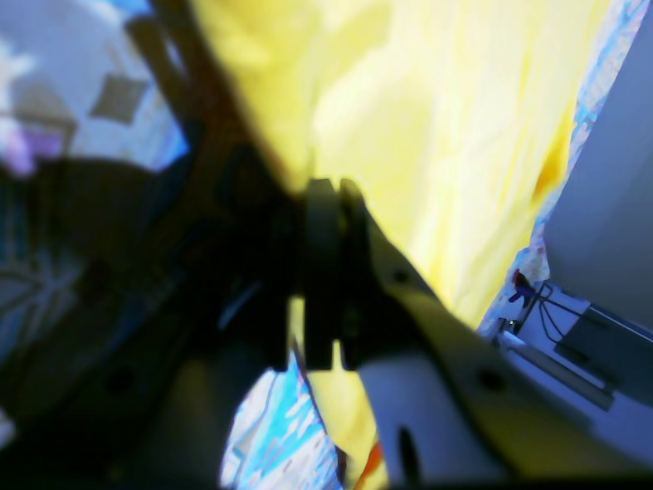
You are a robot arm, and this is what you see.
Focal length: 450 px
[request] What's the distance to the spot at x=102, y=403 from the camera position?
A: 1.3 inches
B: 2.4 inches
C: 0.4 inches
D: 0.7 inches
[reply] B: 2.4 inches
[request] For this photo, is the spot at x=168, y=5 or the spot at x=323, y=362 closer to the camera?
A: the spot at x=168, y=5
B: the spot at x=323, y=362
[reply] A: the spot at x=168, y=5
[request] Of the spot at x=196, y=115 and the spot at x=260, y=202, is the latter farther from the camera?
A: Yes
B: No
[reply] A: Yes
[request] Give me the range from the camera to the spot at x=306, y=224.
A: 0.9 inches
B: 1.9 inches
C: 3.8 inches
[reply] C: 3.8 inches
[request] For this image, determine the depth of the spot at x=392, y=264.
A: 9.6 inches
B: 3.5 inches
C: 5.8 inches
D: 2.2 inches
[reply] B: 3.5 inches
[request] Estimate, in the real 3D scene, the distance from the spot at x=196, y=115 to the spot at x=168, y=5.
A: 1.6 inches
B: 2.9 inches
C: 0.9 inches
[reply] C: 0.9 inches
